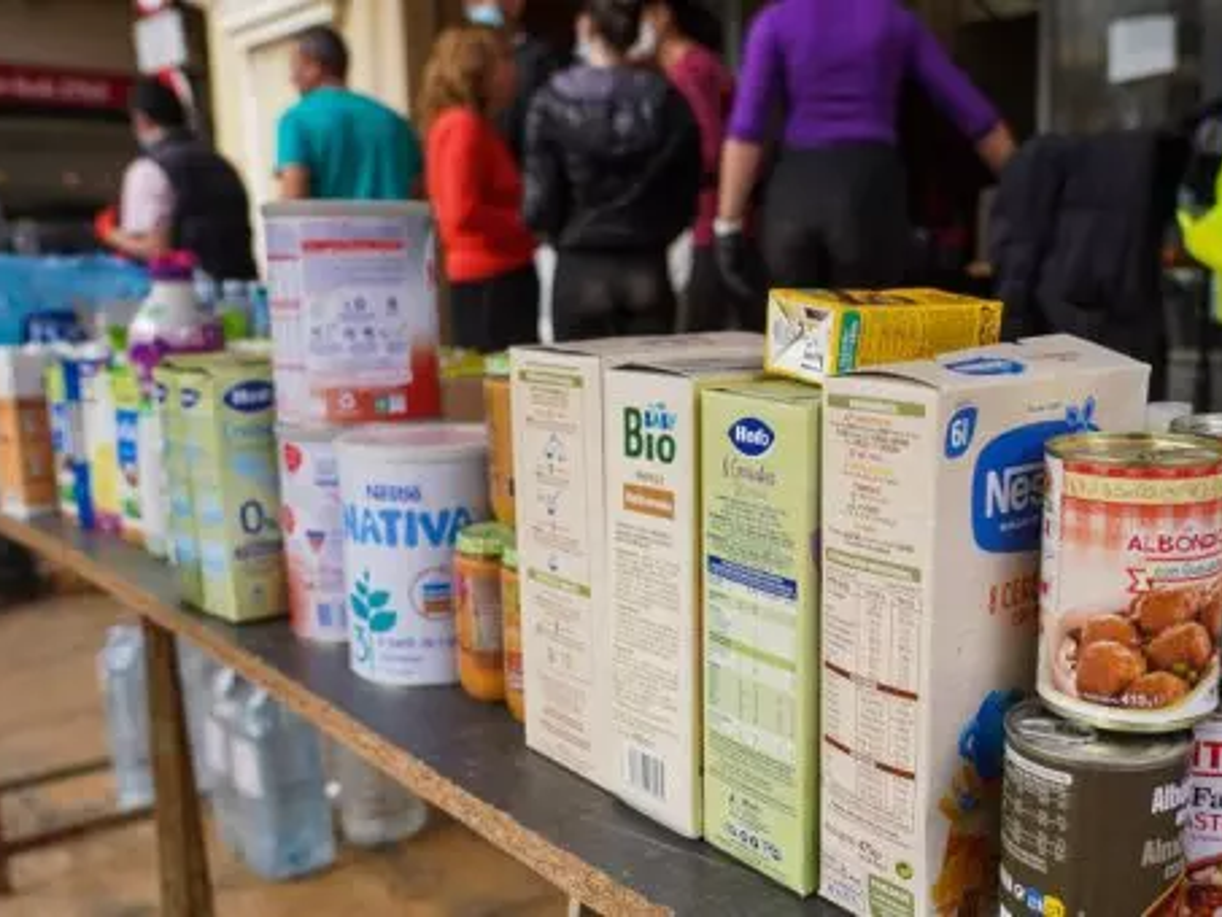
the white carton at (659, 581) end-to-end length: 0.201 m
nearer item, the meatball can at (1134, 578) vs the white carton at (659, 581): the meatball can
